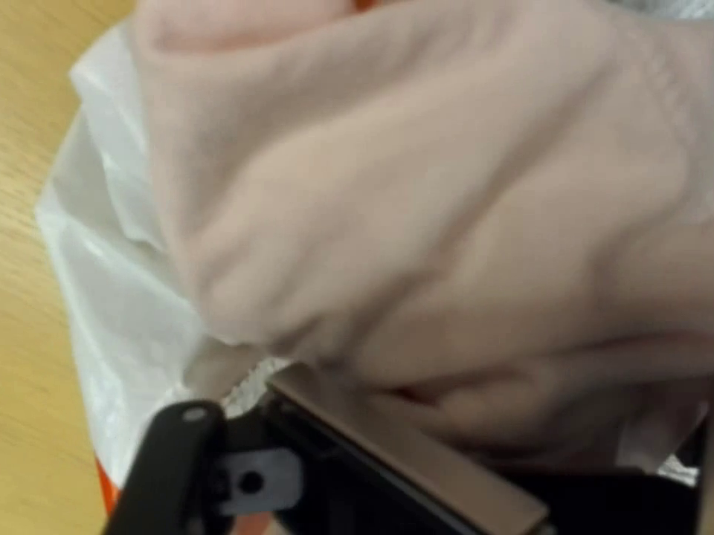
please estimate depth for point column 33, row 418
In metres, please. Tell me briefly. It's roughly 0.248 m from the lens.
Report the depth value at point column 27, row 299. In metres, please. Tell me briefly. Point column 27, row 299 sits about 0.220 m away.
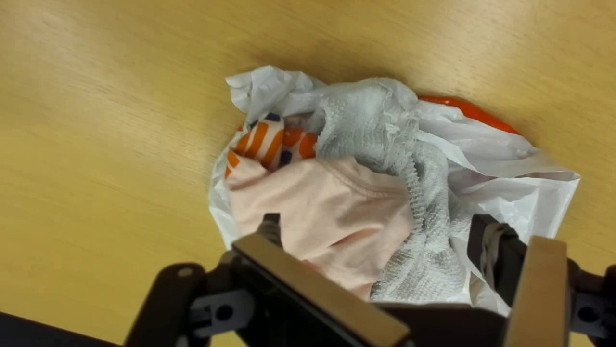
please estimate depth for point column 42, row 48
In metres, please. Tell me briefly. It's roughly 0.337 m from the lens.
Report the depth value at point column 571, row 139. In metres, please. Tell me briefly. Point column 571, row 139 sits about 0.335 m away.
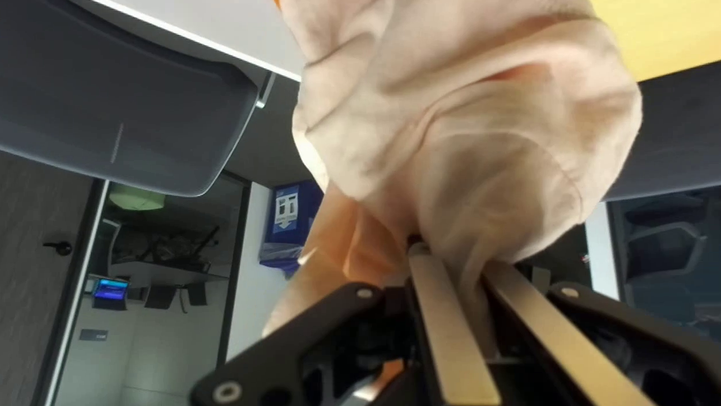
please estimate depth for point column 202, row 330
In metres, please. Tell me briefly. It's roughly 3.238 m from the lens.
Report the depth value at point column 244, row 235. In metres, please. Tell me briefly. Point column 244, row 235 sits about 3.123 m away.
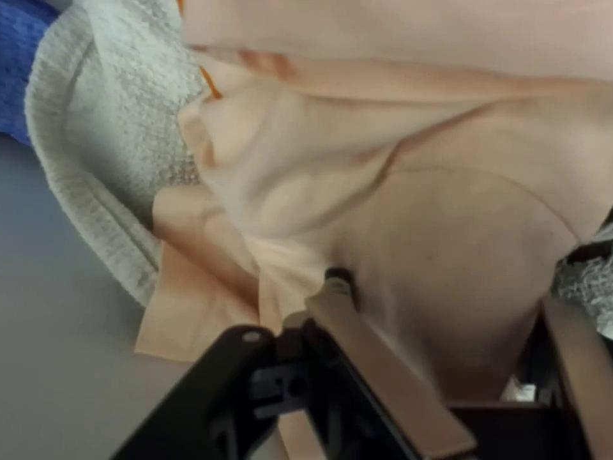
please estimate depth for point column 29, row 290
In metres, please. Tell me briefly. It's roughly 0.171 m from the lens.
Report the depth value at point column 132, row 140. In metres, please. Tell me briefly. Point column 132, row 140 sits about 0.172 m away.
